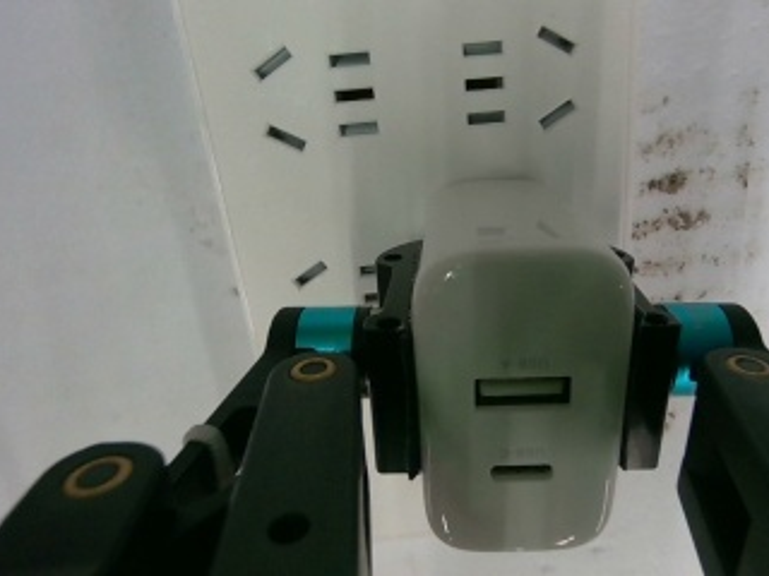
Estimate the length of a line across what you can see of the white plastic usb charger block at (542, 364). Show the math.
Physical size ≈ 3.0 cm
Edge pixels: (416, 364), (626, 364)
Apparent size = 626 − 416 = 210 px
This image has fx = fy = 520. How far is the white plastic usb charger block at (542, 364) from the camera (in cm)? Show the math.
Distance = focal length × physical size ÷ apparent size = 520 × 3.0 ÷ 210 = 7.4 cm
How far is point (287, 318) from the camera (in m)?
0.087
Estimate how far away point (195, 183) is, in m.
0.131
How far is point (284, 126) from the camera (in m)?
0.101
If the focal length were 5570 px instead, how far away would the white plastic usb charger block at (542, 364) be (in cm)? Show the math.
Distance = focal length × physical size ÷ apparent size = 5570 × 3.0 ÷ 210 = 79.6 cm
